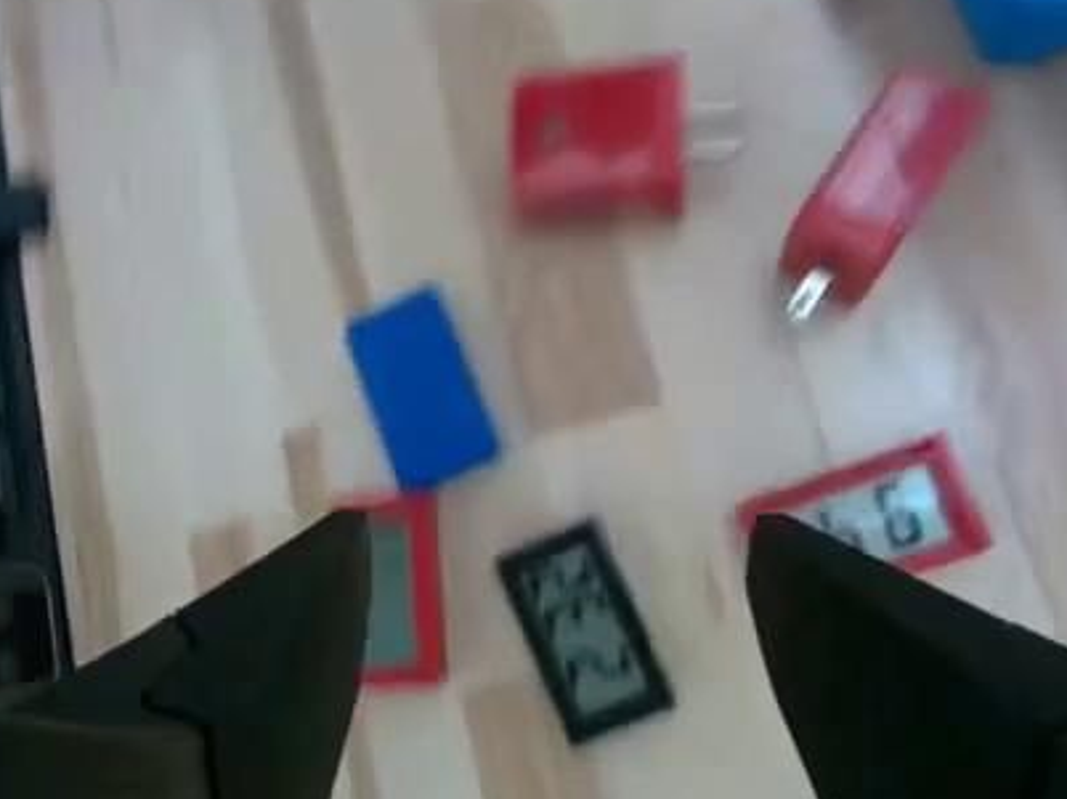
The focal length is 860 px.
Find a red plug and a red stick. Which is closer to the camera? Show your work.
Red plug: at (601, 136), depth ≈ 27.2 cm
Red stick: at (879, 171), depth ≈ 23.1 cm
Depths: 23.1 < 27.2
Closer to the camera: red stick
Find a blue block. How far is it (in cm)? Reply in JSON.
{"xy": [423, 388], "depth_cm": 28.3}
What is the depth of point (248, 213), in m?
0.33
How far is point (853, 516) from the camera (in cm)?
25.1
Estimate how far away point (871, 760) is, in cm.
7.8
